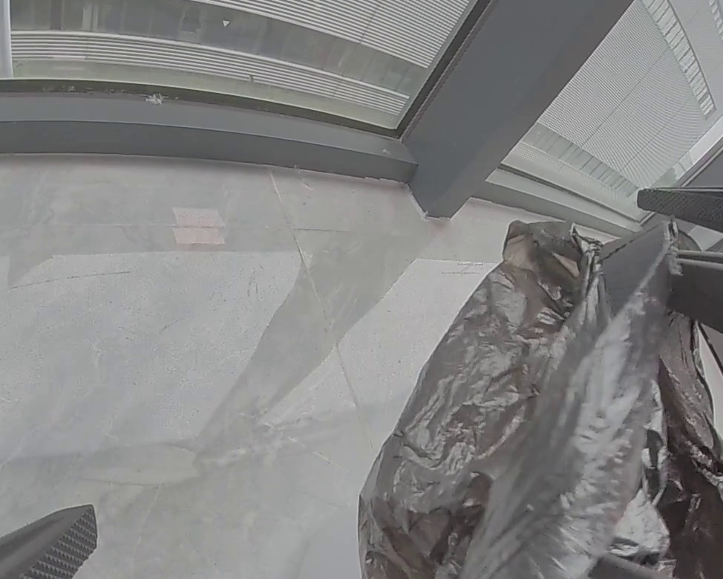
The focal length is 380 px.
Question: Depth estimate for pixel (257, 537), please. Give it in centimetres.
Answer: 24.1 centimetres

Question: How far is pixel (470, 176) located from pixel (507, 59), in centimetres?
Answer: 16.3 centimetres

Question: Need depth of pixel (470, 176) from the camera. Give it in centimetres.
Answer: 53.4 centimetres

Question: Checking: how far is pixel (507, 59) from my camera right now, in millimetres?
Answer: 449 millimetres

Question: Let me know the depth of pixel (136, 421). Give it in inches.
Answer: 9.5 inches

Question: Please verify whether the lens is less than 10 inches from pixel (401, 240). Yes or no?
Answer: No

